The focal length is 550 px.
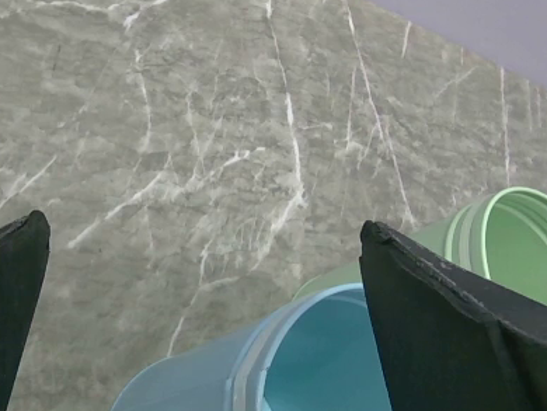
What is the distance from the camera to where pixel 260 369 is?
0.173 meters

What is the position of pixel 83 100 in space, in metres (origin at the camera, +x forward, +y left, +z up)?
(0.346, 0.124, 0.069)

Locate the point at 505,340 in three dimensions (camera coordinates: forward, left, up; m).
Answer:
(0.078, -0.031, -0.018)

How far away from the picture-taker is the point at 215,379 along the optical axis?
0.637 ft

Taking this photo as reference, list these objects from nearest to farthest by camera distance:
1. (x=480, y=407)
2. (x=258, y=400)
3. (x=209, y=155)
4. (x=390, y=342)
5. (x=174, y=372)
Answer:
(x=480, y=407), (x=390, y=342), (x=258, y=400), (x=174, y=372), (x=209, y=155)

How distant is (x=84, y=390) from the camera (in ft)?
0.927

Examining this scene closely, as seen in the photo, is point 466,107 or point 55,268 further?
point 466,107

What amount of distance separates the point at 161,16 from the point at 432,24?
342 mm

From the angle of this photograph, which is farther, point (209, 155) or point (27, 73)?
point (209, 155)

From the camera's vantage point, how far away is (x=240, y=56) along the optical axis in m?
0.442

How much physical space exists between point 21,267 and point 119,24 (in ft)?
0.992

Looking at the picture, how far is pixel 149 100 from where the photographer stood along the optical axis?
37.5 cm

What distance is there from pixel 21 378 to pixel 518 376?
0.844ft

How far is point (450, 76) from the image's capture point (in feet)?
1.986

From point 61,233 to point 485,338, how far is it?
0.884 feet

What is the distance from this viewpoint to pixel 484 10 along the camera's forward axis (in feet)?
1.994

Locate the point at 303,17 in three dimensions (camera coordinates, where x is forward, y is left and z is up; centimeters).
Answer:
(50.8, -2.8, 17.6)

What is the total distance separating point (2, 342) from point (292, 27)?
1.406 feet

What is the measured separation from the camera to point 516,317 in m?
0.088

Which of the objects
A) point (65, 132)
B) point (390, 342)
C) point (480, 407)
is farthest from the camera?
point (65, 132)

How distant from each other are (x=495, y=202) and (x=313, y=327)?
117mm

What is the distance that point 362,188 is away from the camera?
1.501 feet

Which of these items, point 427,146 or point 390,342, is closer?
point 390,342
